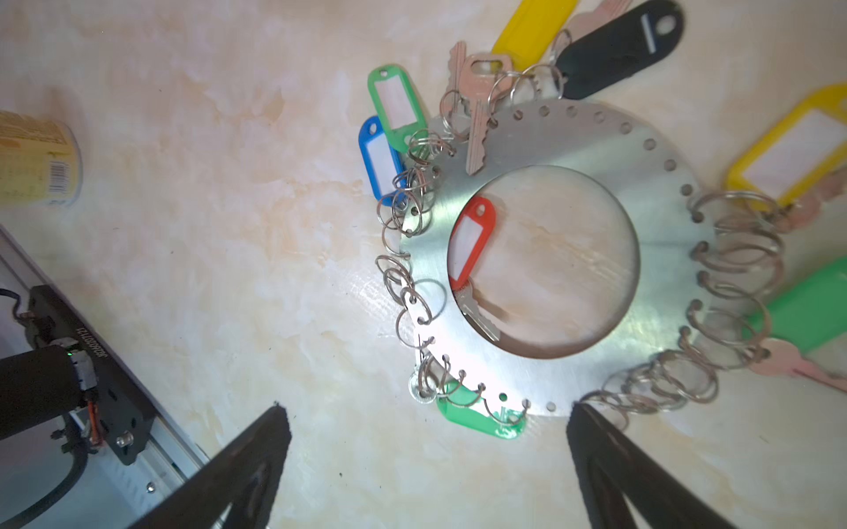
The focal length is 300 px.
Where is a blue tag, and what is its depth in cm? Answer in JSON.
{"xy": [384, 164], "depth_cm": 16.4}
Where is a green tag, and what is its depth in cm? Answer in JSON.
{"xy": [389, 85], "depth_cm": 15.7}
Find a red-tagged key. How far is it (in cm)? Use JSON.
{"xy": [477, 219], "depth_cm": 15.1}
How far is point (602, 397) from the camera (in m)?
0.142
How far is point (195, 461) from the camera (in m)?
0.263
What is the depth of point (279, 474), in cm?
9.0
